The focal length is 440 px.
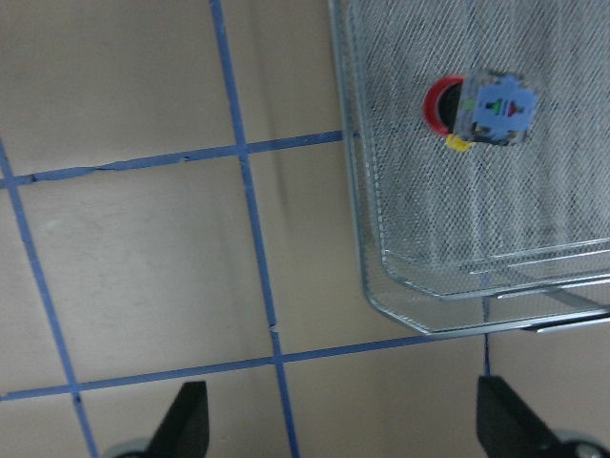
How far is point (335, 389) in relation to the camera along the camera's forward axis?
0.527m

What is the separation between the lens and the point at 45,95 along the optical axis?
0.439 metres

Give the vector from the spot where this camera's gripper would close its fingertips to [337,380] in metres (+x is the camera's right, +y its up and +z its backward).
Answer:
(0.025, -0.121, -0.364)

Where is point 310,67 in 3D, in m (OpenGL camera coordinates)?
(0.003, 0.159, -0.437)

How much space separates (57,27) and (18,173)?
15.2 cm

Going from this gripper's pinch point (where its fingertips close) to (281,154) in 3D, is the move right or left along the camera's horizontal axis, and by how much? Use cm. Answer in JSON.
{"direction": "left", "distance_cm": 3.8}

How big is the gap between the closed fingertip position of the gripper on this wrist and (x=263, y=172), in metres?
0.328

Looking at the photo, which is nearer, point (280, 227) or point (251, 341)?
point (280, 227)

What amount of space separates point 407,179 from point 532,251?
0.512ft

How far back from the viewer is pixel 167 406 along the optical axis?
1.735 feet

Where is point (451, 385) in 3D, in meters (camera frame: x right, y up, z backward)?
(0.171, -0.185, -0.527)

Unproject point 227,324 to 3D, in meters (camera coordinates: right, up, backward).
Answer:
(-0.091, -0.109, -0.504)

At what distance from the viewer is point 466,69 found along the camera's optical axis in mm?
426

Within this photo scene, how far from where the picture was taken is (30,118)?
0.445 metres

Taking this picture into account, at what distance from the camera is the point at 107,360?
1.682 feet

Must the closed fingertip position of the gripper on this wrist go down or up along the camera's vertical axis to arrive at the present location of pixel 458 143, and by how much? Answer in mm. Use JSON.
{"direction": "up", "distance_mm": 135}

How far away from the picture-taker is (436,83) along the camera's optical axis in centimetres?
43.1

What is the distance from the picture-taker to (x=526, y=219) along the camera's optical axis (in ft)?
1.500

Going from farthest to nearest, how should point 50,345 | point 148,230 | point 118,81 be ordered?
1. point 50,345
2. point 148,230
3. point 118,81

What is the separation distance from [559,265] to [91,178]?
51.0cm

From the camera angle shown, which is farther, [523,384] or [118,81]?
[523,384]

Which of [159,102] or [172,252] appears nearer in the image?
[159,102]

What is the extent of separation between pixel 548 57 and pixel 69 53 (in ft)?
1.510

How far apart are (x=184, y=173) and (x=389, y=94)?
22.4cm

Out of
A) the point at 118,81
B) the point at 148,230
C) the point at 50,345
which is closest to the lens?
the point at 118,81

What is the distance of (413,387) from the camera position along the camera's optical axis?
0.527m

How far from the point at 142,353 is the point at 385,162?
34.8 cm
